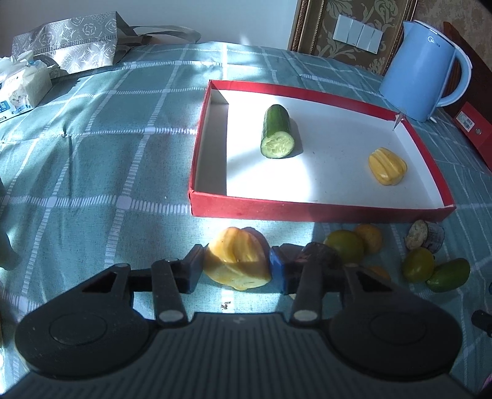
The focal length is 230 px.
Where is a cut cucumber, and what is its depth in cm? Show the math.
Pixel: (277, 141)
Edge pixels: (262, 129), (290, 133)
Size in the image = √((290 - 262)² + (133 - 129)²) = 28 px
True size ≈ 2.7 cm
Depth = focal length × true size / size in the image = 230 × 2.7 / 28 = 22.2 cm
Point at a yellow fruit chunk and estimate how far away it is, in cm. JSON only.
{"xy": [388, 168], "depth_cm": 22.8}
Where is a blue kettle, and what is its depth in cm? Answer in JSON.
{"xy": [417, 74], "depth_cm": 33.4}
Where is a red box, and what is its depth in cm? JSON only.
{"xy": [212, 203], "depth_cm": 16.6}
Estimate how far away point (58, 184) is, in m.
0.185
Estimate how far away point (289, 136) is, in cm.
21.4
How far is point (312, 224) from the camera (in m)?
0.195
